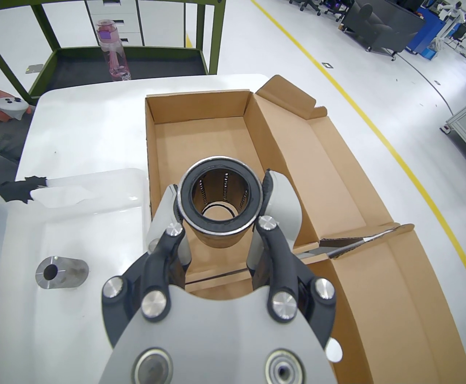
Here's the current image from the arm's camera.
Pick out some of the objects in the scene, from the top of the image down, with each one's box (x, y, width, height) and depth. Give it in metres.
1. black office chair: [319, 0, 35, 22], 3.119 m
2. green metal cart: [0, 0, 226, 105], 0.699 m
3. pink water bottle: [97, 20, 34, 61], 0.568 m
4. brown cardboard box: [146, 76, 320, 307], 0.223 m
5. metal cylinder: [35, 256, 54, 33], 0.202 m

